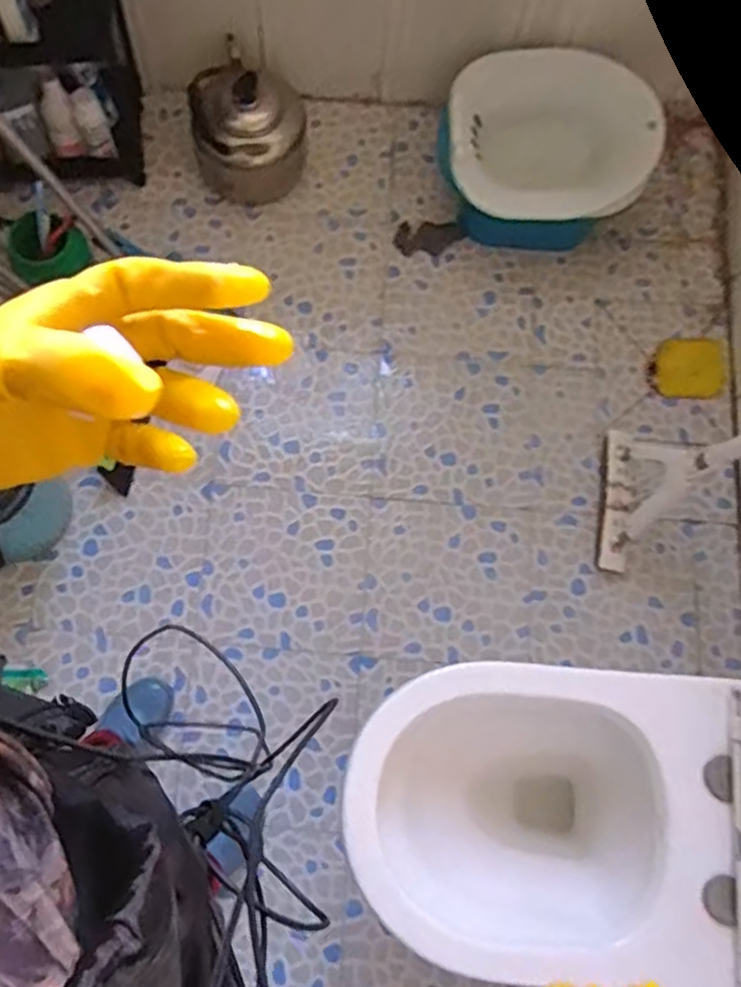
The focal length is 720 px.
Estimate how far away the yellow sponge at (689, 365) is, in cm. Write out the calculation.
Edge pixels: (648, 369), (728, 369)
True size ≈ 15.3 cm
Size in the image = 728 - 648 = 80 px
Distance from the camera = focal length × true size / size in the image = 720 × 15.3 / 80 = 137.7 cm
